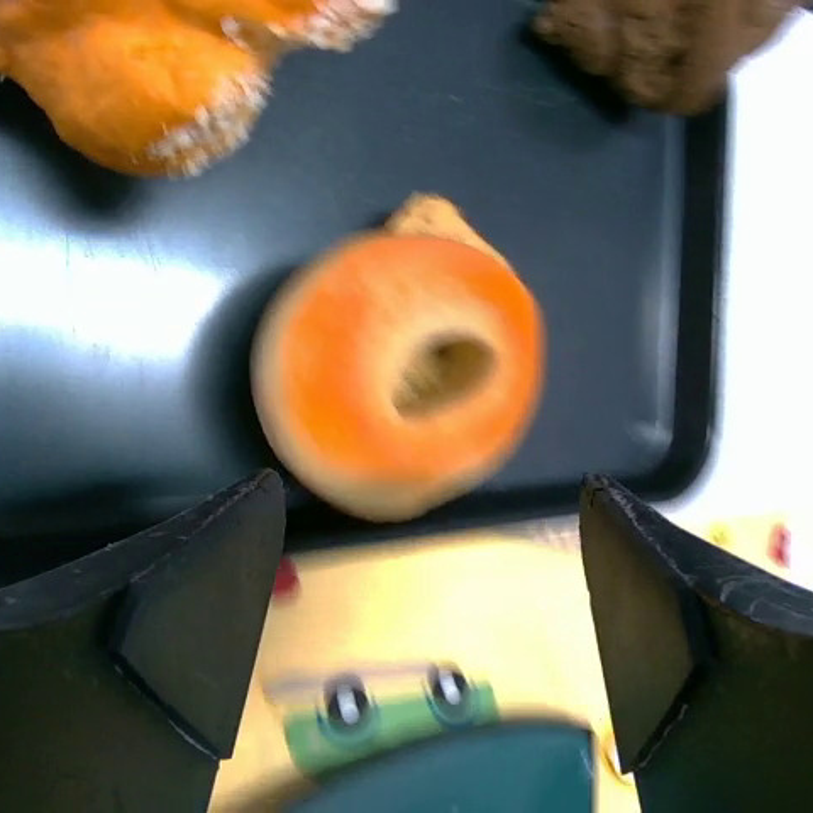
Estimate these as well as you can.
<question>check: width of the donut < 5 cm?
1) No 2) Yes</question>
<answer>1) No</answer>
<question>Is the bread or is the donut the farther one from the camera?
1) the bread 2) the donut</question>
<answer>1) the bread</answer>
